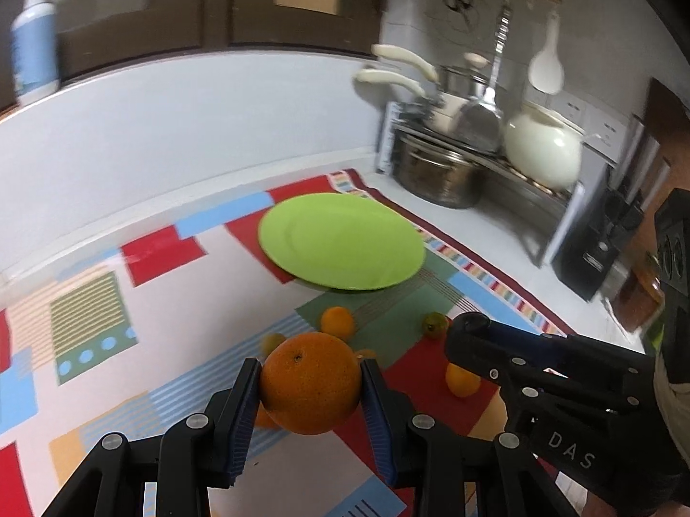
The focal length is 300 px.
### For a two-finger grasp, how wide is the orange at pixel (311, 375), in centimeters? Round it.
It measures about 4 centimeters.

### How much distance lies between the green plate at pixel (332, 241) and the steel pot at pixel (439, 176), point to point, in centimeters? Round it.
27 centimeters

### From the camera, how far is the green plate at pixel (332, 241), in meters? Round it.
Estimated at 0.39 meters.

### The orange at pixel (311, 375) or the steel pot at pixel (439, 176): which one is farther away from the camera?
The steel pot is the more distant one.

